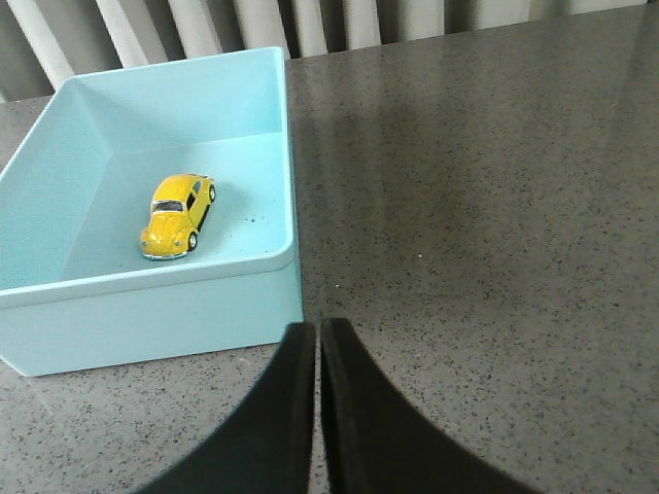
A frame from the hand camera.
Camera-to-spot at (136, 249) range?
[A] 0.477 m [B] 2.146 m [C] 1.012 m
[A] 0.477 m
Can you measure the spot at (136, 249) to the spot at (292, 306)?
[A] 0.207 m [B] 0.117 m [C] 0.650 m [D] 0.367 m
[A] 0.207 m
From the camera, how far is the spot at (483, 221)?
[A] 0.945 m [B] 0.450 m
[B] 0.450 m
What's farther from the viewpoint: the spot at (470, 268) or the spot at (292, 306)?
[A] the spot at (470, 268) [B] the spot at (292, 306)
[A] the spot at (470, 268)
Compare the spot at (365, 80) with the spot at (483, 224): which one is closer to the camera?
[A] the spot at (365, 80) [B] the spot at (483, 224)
[B] the spot at (483, 224)
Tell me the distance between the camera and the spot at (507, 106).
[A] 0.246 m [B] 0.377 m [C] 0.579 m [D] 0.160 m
[C] 0.579 m
